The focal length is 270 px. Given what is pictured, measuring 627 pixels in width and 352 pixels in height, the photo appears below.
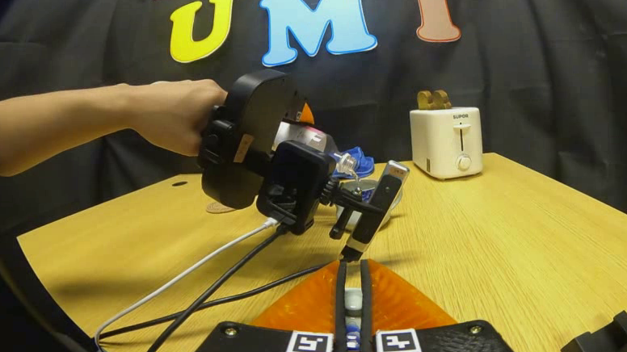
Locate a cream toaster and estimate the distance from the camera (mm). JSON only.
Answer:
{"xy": [446, 140], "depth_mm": 464}

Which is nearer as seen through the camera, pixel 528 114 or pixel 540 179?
pixel 540 179

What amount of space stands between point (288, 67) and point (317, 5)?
0.816ft

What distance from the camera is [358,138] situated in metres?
0.73

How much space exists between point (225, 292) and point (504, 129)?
0.82 meters

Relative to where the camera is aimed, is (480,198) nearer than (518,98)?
Yes

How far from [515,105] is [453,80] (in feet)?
0.71

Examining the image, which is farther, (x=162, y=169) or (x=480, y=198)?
(x=162, y=169)

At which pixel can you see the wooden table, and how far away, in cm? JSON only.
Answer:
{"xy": [519, 241], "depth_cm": 21.5}

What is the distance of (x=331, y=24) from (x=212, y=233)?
688 mm

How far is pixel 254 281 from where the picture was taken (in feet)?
0.83

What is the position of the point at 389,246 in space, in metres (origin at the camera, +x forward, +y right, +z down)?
(0.288, 0.087, 0.097)

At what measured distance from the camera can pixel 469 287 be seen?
0.18 meters

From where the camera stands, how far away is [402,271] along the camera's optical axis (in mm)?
232

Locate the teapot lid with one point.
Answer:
(353, 299)

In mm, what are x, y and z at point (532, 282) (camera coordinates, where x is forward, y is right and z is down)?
(148, 185, 117)

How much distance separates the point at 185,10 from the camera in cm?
69.7

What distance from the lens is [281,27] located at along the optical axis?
66.3 centimetres

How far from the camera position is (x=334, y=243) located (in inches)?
12.76

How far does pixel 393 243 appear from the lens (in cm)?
29.3
